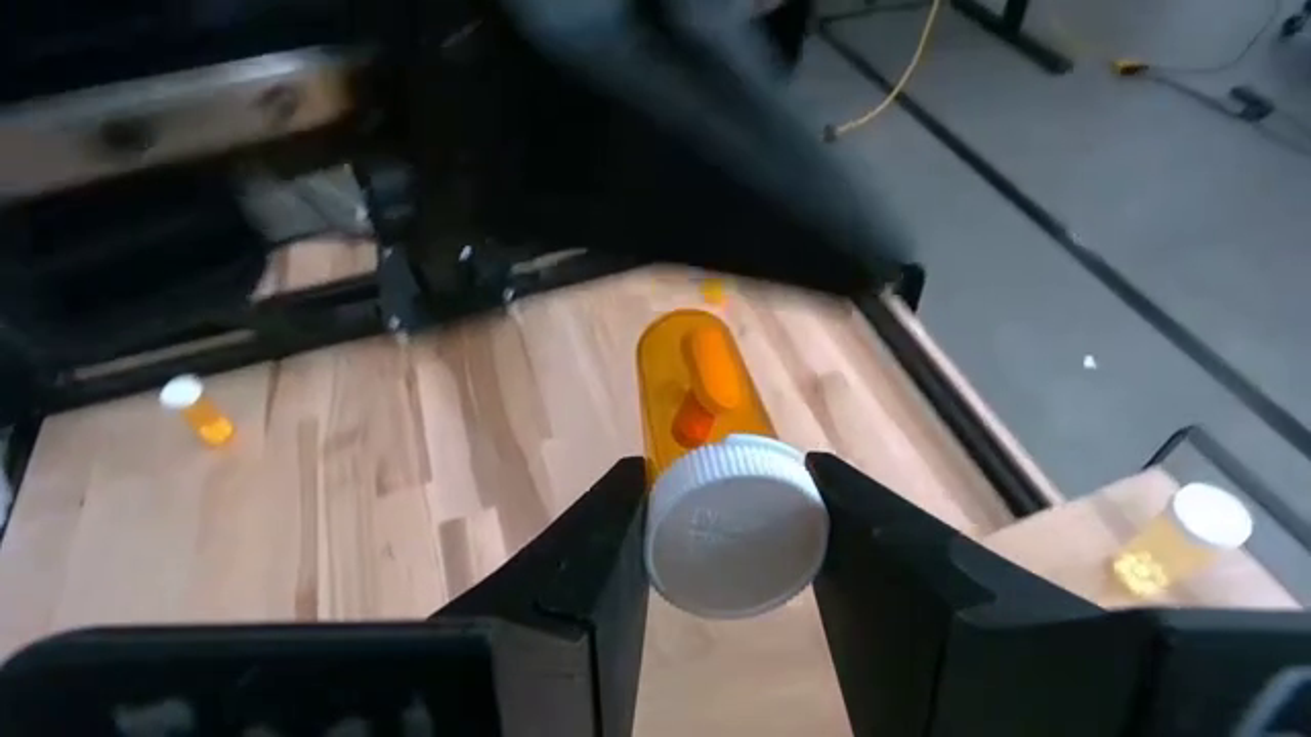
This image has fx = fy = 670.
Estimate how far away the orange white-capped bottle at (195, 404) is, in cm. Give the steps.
True size ≈ 6.5 cm
Edge pixels: (168, 381), (232, 436)
Size in the image = √((232 - 168)² + (436 - 381)²) = 84 px
Distance from the camera = focal length · true size / size in the image = 670 · 6.5 / 84 = 51.8 cm
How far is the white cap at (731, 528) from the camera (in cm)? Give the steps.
True size ≈ 2.5 cm
Edge pixels: (697, 449), (766, 609)
Size in the image = √((766 - 697)² + (609 - 449)²) = 174 px
Distance from the camera = focal length · true size / size in the image = 670 · 2.5 / 174 = 9.6 cm
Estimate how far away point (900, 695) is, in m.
0.069
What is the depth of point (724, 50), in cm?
11.5
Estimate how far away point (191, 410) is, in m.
0.517
